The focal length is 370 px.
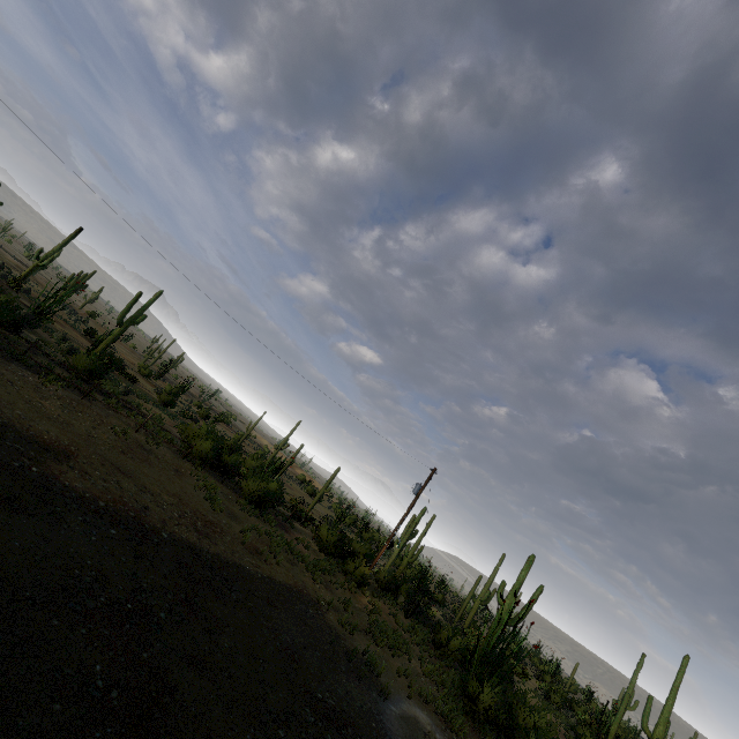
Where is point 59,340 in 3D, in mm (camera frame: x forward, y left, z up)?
(29281, 24569, 2333)

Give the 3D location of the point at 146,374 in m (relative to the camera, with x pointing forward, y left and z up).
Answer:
(55.16, 33.35, -0.78)

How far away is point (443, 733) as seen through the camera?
11625 mm

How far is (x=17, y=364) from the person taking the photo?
1385 cm

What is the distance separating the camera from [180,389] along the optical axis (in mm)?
64125

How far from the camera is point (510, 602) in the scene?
21.6 meters

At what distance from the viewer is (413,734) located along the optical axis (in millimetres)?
10000

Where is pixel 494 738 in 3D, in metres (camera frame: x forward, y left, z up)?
(15.02, -5.09, -15.00)

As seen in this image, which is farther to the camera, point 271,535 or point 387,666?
point 271,535

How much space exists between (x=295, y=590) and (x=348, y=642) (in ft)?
8.16

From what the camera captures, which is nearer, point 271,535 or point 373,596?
point 271,535

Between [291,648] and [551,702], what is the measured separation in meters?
41.2

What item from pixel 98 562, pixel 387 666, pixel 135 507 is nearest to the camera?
pixel 98 562

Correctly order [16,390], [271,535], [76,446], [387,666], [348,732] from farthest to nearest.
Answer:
[271,535], [387,666], [16,390], [76,446], [348,732]

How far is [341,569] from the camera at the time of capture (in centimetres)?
2062

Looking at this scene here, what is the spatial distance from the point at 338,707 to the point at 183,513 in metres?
7.34

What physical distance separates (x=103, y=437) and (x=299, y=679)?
10.4 m

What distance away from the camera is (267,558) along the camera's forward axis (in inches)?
547

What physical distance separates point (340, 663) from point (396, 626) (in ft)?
34.6

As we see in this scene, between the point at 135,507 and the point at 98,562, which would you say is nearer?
the point at 98,562

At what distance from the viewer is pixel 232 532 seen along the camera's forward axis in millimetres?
14180

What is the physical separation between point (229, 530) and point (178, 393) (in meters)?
51.3

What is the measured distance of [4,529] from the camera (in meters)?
5.67
